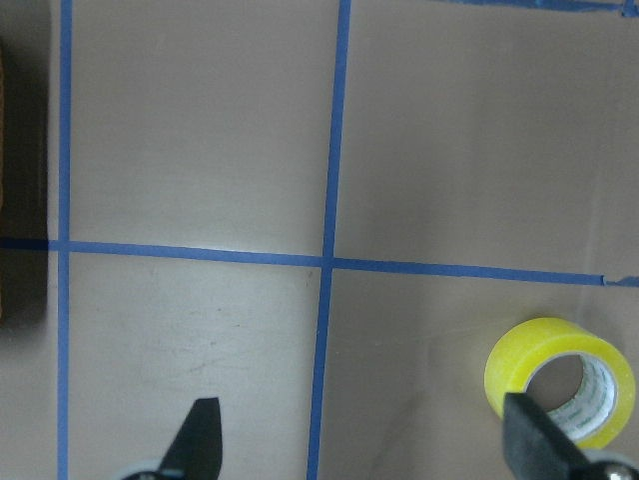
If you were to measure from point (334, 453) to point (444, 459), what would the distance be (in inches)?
4.19

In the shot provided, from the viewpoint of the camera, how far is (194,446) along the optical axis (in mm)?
118

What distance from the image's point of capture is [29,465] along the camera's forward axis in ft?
1.45

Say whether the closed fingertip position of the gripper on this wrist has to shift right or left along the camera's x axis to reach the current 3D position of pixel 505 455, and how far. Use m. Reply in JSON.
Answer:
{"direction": "right", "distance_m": 0.045}

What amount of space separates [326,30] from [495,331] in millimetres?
310

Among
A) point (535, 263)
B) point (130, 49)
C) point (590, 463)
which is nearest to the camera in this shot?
point (590, 463)

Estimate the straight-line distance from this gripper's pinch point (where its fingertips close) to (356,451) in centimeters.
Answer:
31.9

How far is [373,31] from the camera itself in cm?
39.6

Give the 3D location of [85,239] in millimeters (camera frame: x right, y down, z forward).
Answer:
(-215, 0, 417)

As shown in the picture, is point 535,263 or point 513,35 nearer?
point 513,35

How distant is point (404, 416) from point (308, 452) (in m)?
0.10

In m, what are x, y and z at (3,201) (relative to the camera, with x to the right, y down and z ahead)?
(-0.286, -0.034, 0.411)

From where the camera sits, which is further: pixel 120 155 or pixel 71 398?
pixel 71 398

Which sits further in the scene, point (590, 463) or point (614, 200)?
point (614, 200)

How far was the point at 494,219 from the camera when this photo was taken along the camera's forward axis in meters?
0.42

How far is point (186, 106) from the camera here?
1.322 feet

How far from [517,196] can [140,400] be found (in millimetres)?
397

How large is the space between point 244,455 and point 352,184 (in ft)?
0.91

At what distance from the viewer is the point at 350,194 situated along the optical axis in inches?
16.28

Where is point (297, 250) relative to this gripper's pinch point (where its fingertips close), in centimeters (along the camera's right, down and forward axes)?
(-3.6, -4.8, 25.9)

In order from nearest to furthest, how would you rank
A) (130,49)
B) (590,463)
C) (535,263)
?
1. (590,463)
2. (130,49)
3. (535,263)

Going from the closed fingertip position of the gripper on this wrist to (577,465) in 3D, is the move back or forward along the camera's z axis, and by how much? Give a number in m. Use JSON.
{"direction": "back", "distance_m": 0.052}

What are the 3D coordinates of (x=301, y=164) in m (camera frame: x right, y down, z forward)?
(-0.020, -0.066, 0.410)

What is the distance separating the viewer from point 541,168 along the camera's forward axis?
0.41 m

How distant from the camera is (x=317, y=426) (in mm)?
440

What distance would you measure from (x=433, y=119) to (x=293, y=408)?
295 mm

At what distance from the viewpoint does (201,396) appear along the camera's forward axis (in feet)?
1.43
